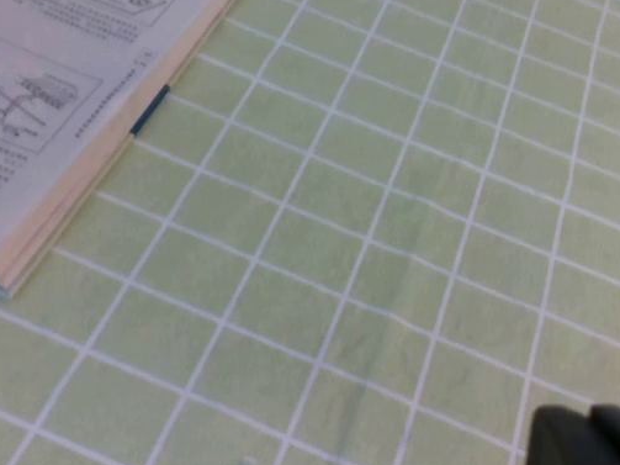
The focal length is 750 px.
Determine whether the point at (397,20) or the point at (418,215) is closer to the camera.
1: the point at (418,215)
2: the point at (397,20)
1: the point at (418,215)

Which of these two is further from the camera: the point at (127,449), the point at (302,242)?
1: the point at (127,449)
2: the point at (302,242)
2: the point at (302,242)

Work out how far the point at (142,259) is from the camera's viewpoint.
1: 630 millimetres
2: 194 millimetres
3: 1137 millimetres
4: 349 millimetres
4: 349 millimetres

In this picture, how far from the camera is the point at (184,283)?
1: 2125 millimetres
2: 634 millimetres
3: 346 millimetres
4: 1161 millimetres
3: 346 millimetres

